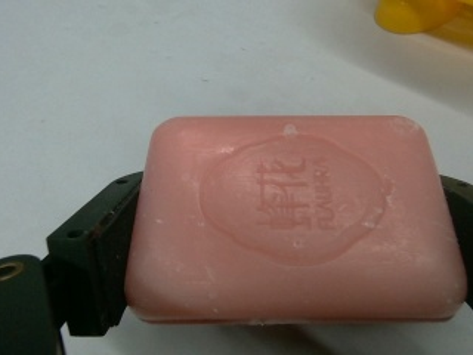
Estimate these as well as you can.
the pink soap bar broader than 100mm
No

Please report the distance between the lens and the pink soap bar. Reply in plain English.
Depth: 70mm.

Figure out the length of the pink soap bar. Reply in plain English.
Maybe 71mm.

